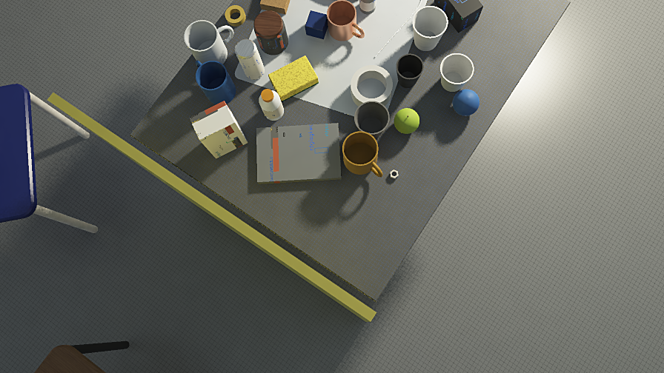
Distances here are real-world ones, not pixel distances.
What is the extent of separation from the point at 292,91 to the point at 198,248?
3.006ft

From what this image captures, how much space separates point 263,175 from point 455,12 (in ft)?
2.108

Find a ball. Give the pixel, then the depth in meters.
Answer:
[465, 102], 1.436 meters

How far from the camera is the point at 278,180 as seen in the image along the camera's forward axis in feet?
4.794

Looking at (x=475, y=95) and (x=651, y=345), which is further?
(x=651, y=345)

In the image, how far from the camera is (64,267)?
2183mm

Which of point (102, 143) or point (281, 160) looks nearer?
point (281, 160)

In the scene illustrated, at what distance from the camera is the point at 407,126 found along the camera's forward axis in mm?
1442

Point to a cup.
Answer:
(409, 69)

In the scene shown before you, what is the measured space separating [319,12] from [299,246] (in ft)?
2.004

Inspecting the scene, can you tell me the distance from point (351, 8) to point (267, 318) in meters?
1.145

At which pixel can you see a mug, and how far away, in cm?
[204, 38], 156.0 cm

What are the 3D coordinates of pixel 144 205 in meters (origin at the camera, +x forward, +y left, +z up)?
(2.222, 0.715, -0.072)

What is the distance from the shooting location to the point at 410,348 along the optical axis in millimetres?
2057

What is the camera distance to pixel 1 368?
2.110 metres

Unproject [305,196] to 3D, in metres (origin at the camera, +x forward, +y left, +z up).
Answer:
(1.467, 0.066, -0.025)

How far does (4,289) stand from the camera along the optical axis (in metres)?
2.175

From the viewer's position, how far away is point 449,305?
82.04 inches

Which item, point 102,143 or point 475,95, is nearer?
point 475,95

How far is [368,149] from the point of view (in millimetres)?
1483
